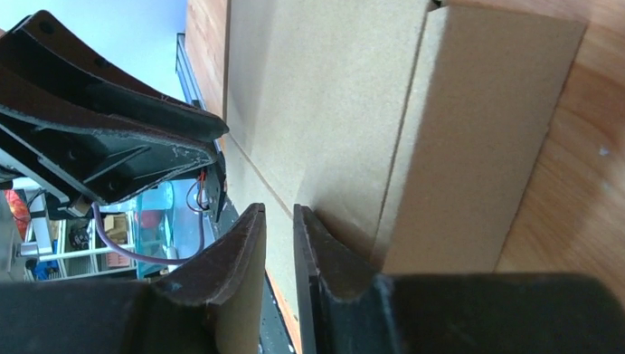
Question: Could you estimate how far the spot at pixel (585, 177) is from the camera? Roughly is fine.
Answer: About 0.11m.

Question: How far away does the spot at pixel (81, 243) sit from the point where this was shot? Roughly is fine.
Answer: About 3.87m.

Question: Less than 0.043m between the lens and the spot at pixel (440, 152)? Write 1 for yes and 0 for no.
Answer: 0

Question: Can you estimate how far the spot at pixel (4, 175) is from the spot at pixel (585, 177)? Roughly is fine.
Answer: About 0.30m.

